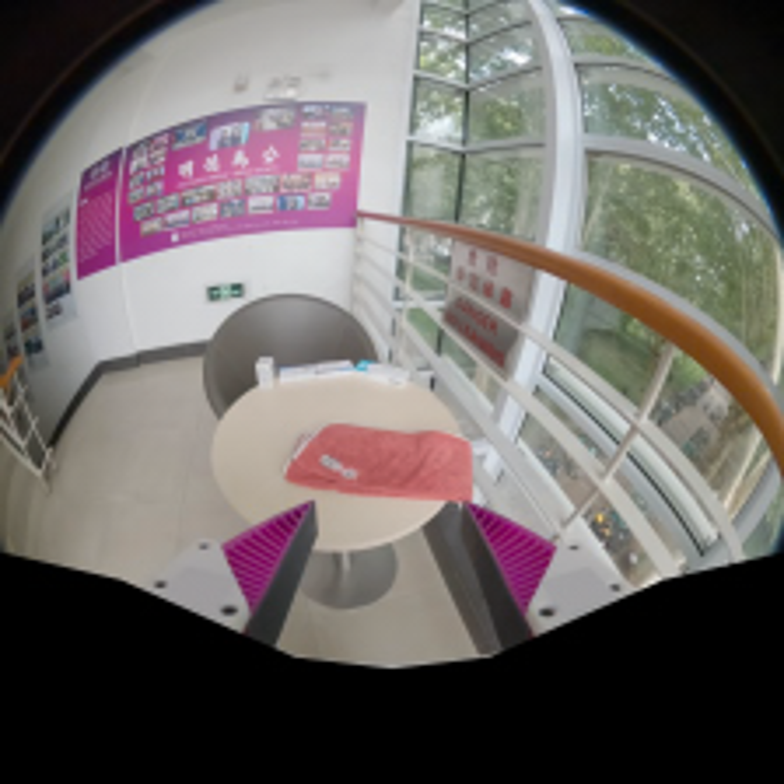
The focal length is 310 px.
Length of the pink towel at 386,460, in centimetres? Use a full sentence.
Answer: Taking its longest dimension, the pink towel at 386,460 measures about 36.2 centimetres.
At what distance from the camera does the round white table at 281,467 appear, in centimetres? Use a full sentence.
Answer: The round white table at 281,467 is at a depth of 59.6 centimetres.
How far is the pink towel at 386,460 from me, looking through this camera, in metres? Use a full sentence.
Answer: Relative to the camera, the pink towel at 386,460 sits at a depth of 0.617 metres.
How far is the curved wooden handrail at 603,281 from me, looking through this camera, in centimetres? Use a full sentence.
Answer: The distance between the lens and the curved wooden handrail at 603,281 is 40.9 centimetres.
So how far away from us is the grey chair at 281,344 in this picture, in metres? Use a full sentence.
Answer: Seen from the camera, the grey chair at 281,344 lies at a depth of 1.406 metres.
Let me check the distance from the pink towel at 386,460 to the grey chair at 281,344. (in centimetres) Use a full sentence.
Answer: A straight line from the pink towel at 386,460 to the grey chair at 281,344 would be 101.5 centimetres long.
